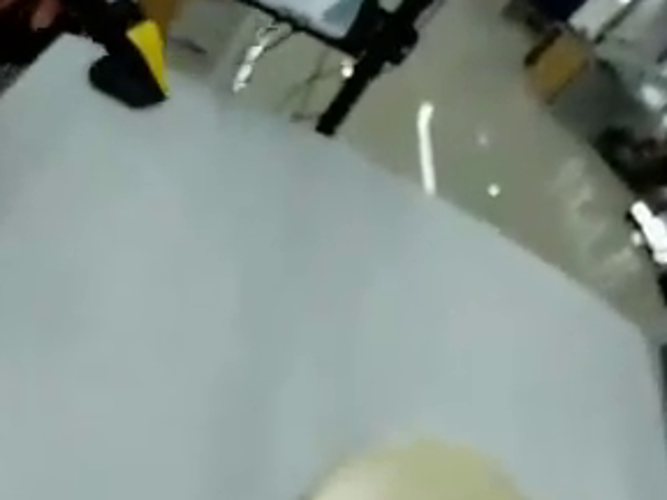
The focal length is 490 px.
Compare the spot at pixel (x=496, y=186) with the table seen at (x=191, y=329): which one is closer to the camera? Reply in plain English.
For the spot at pixel (x=496, y=186) versus the table seen at (x=191, y=329), closer to the camera is the table seen at (x=191, y=329).
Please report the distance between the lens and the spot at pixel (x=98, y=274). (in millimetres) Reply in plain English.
Measured from the camera, the spot at pixel (x=98, y=274) is 378 mm away.
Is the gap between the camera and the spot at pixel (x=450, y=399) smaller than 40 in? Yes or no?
Yes.
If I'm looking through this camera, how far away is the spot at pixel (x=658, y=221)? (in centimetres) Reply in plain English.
The spot at pixel (x=658, y=221) has a depth from the camera of 435.7 cm.
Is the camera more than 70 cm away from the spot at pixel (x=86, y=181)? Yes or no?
No.
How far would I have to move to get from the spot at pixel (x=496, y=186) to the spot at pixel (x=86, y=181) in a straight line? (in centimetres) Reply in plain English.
The distance from the spot at pixel (x=496, y=186) to the spot at pixel (x=86, y=181) is 286.8 cm.
